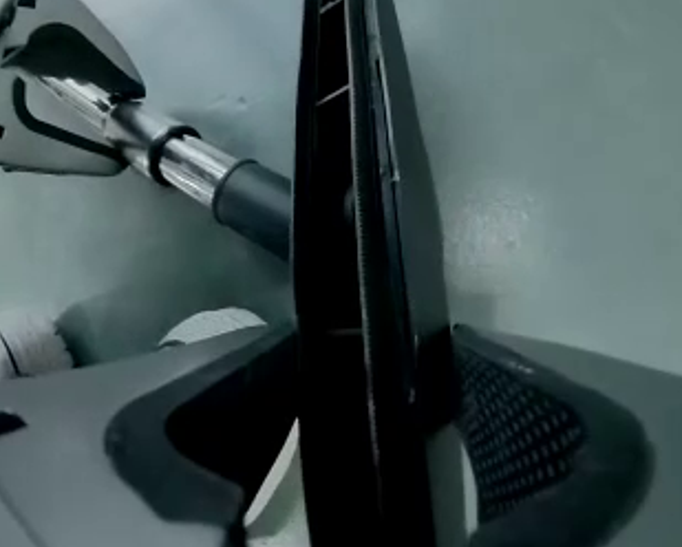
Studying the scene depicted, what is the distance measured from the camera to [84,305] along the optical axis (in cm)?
29.6

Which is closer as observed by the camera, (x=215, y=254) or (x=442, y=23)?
(x=442, y=23)

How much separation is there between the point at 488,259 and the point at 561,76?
12.2 cm

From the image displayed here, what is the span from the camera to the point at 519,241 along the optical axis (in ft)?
0.56

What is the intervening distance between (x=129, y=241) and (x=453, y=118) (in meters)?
0.27

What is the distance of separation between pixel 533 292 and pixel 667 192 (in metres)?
0.10

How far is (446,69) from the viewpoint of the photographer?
0.561 ft

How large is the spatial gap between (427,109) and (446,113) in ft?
0.04

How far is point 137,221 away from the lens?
0.26 meters

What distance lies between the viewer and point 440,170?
0.594ft

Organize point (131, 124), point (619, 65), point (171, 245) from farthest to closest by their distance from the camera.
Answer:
point (171, 245) > point (131, 124) > point (619, 65)

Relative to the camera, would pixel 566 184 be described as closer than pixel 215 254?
Yes

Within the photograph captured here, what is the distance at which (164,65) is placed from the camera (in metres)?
0.24

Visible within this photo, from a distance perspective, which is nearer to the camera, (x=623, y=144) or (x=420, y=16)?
(x=623, y=144)

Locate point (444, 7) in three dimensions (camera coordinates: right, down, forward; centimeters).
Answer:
(6.7, -17.2, 16.5)

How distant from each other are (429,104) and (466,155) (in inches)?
1.56

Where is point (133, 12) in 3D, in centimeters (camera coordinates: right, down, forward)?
(-23.4, -25.6, 25.6)

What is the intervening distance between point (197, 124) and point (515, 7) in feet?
0.82

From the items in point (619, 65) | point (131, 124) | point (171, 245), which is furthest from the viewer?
point (171, 245)

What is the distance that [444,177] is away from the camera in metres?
0.18

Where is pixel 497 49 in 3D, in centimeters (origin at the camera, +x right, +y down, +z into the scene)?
(9.7, -13.4, 15.9)

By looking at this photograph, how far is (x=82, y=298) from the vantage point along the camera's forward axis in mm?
297

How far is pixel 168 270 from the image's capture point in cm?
25.3
